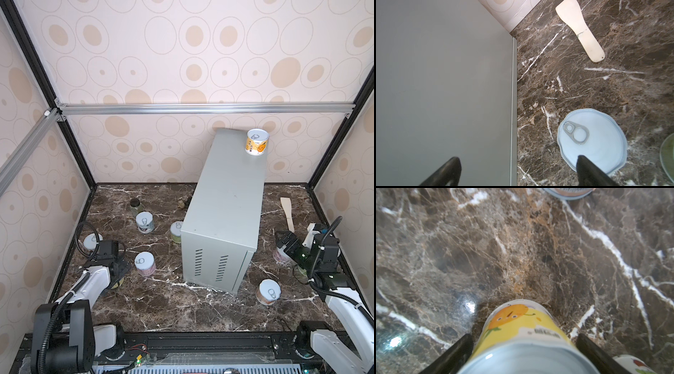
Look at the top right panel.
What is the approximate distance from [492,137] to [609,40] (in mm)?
285

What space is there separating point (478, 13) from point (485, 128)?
26.3cm

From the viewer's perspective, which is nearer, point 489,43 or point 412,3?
point 412,3

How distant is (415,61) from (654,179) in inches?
13.42

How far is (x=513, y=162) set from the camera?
0.261m

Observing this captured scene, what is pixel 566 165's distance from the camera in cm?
21.2

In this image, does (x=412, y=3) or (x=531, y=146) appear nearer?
(x=412, y=3)

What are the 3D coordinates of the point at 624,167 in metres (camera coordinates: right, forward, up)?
(0.135, 0.171, -0.096)

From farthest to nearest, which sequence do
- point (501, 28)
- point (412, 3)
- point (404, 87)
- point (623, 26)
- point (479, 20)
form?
point (501, 28) > point (479, 20) > point (623, 26) > point (412, 3) > point (404, 87)

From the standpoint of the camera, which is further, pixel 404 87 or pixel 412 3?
pixel 412 3

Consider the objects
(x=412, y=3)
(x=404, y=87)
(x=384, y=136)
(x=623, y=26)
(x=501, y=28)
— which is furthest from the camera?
(x=501, y=28)

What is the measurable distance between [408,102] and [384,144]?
4.7 centimetres

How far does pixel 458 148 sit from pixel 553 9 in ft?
1.331

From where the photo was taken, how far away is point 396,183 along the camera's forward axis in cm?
12.0

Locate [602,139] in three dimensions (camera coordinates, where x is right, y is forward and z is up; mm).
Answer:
(90, 146, -51)

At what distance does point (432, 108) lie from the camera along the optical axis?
165 mm

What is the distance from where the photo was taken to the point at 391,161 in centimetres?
12.1

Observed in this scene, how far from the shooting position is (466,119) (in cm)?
20.2

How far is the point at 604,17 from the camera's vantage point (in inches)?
10.17

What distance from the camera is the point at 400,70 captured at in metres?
0.146

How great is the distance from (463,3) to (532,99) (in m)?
0.259

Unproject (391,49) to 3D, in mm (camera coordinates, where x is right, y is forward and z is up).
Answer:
(-169, 143, 51)

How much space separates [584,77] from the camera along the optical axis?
242 mm
